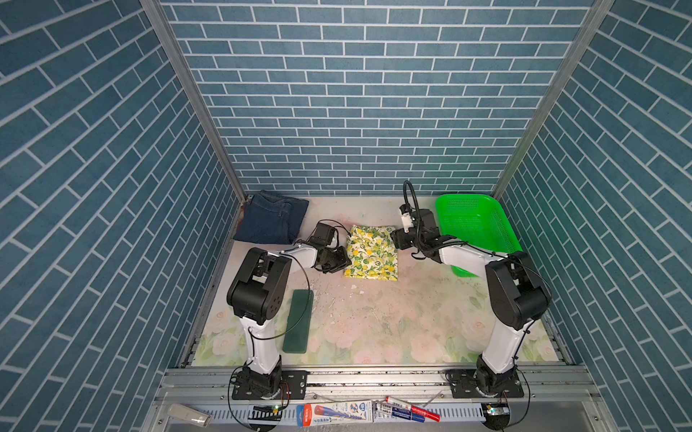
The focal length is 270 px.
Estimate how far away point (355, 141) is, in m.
1.052
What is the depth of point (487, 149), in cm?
108.2
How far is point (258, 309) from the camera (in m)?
0.508
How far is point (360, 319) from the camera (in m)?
0.879
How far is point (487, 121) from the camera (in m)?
0.993
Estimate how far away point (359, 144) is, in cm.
106.8
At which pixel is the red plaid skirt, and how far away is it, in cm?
(243, 208), 112.3 cm
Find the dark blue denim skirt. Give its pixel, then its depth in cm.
(269, 217), 107.6 cm
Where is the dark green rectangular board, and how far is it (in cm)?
(296, 339), 81.1 cm
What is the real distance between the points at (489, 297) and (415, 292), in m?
0.412
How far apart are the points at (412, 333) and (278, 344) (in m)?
0.421
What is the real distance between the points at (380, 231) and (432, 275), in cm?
26.3
